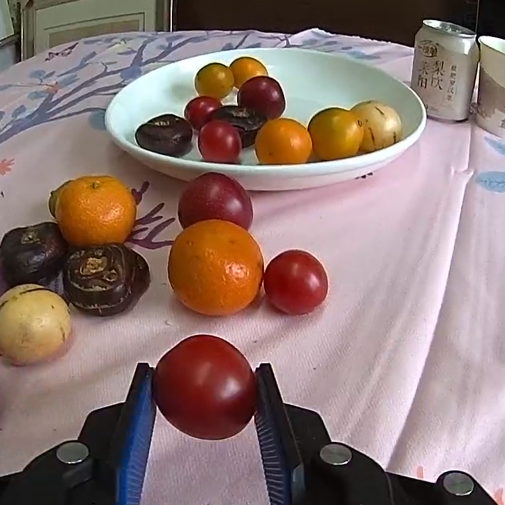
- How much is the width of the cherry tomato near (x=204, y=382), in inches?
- 1.1 inches.
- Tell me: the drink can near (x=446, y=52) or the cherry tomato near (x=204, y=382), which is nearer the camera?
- The cherry tomato.
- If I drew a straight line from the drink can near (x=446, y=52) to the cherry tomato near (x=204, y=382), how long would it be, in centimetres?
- 35.1 centimetres.
